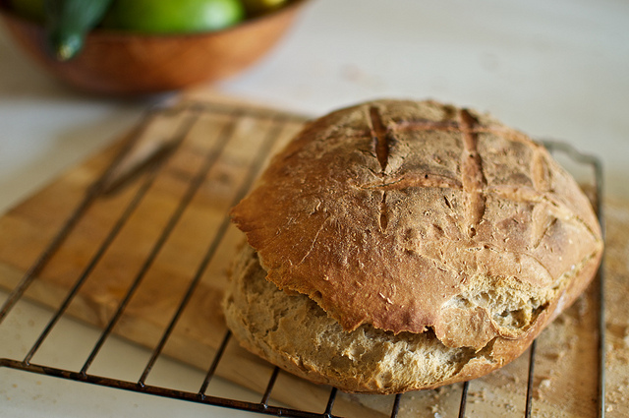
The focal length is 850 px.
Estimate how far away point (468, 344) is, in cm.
45.4
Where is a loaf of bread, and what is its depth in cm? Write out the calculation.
Location: (407, 248)
Opposite edges: (230, 286), (593, 212)
Span in pixels = √((593 - 230)² + (286 - 212)²) = 370 px
Actual span ≈ 20.5 cm
Distance = focal length × actual span / span in pixels = 850 × 20.5 / 370 = 47.1 cm
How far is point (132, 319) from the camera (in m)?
0.539
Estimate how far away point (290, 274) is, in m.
0.461
